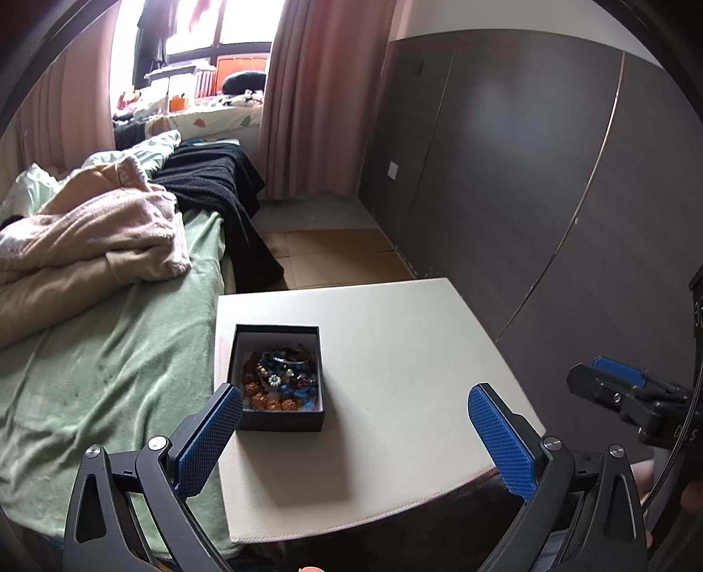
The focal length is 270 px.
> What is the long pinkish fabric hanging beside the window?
It is a curtain.
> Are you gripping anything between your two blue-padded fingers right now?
No, the fingers are open and nothing is held between them.
> I'd like the distance from the camera to the white tabletop located at (x=396, y=352).
38.8 centimetres
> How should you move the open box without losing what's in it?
Keep it level and move slowly.
